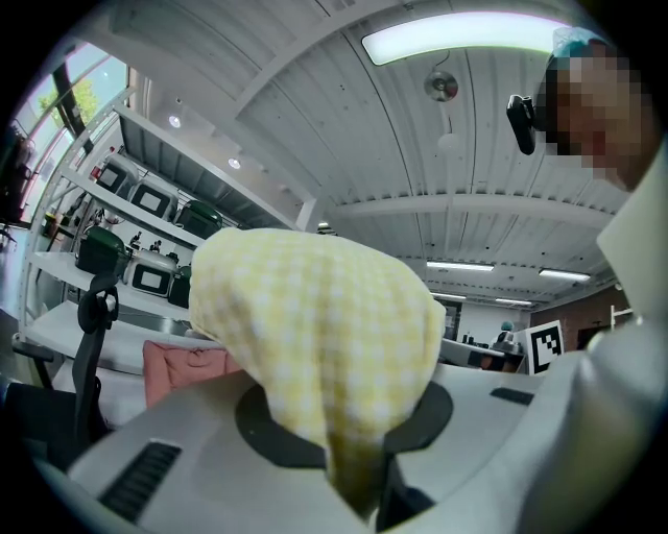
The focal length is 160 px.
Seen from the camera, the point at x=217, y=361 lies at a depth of 2.4 feet.
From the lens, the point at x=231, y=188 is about 2.9 feet away.
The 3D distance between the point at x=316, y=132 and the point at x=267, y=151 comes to 1.9 feet.
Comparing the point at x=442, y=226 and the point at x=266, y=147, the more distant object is the point at x=442, y=226.
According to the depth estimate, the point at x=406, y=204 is 6.2 feet from the camera.
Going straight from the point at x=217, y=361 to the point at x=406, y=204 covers 8.0 feet.
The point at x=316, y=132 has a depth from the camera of 4.4 feet.
